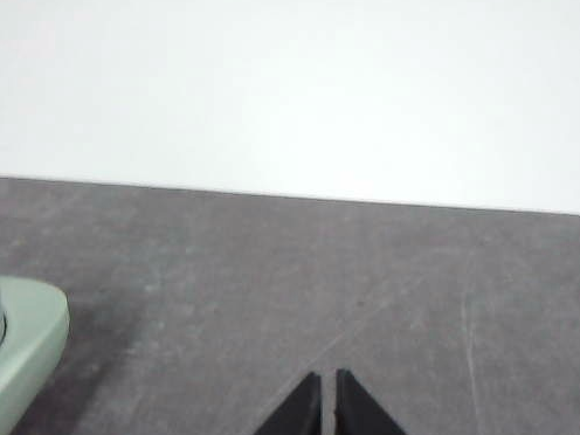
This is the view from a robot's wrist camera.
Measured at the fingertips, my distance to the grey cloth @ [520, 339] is 35.6 centimeters.
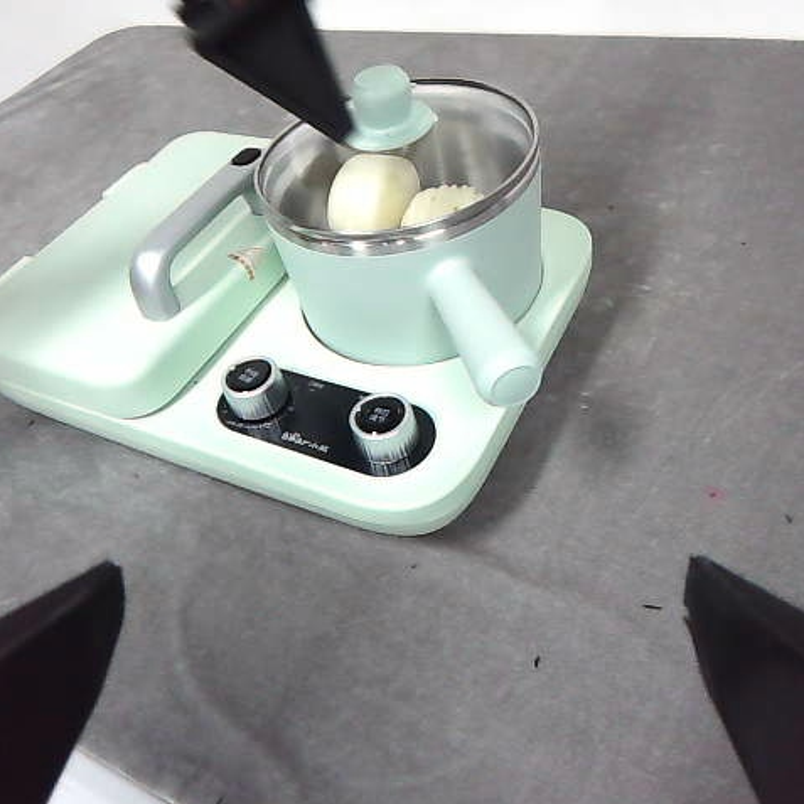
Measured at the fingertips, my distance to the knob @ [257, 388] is 30.5 centimeters.
